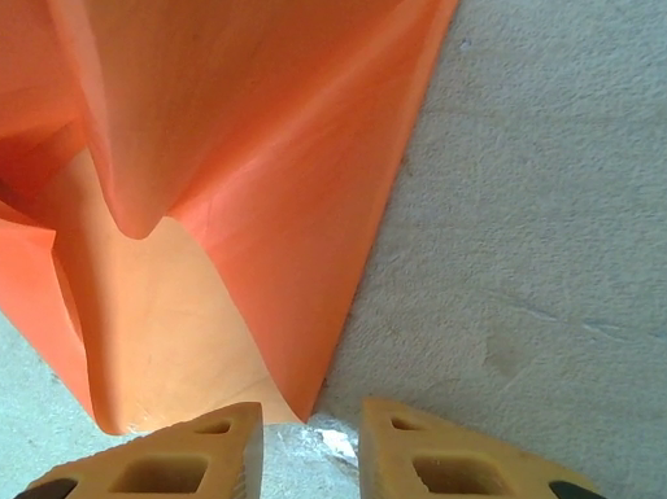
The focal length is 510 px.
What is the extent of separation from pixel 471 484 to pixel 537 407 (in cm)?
2.0

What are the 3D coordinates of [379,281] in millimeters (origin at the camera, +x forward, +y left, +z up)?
(93, -8, -6)

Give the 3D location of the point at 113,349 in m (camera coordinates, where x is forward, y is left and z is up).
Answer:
(0.118, 0.052, -0.024)

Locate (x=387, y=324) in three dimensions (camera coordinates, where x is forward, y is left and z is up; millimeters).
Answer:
(94, -10, -14)

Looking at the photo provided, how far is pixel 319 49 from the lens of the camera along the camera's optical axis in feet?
0.263

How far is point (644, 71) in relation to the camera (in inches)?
2.85

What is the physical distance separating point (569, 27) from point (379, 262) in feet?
0.154

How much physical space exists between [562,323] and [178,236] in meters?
0.075

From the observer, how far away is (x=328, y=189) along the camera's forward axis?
3.61 inches

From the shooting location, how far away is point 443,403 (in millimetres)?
92

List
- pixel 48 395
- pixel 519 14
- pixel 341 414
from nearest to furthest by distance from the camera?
pixel 519 14 < pixel 341 414 < pixel 48 395

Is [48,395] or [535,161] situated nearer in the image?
[535,161]

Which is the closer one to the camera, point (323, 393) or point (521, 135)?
point (521, 135)

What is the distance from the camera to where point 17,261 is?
0.116 meters

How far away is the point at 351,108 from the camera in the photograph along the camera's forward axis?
8.7 centimetres

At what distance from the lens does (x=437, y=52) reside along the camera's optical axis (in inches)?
3.24

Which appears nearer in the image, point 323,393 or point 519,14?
point 519,14

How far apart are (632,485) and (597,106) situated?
0.193 feet

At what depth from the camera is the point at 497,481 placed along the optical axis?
0.227ft

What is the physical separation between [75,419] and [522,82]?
0.132 metres

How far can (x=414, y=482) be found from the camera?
0.065 m

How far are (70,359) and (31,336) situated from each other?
1.4cm

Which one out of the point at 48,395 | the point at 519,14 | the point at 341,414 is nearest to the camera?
the point at 519,14
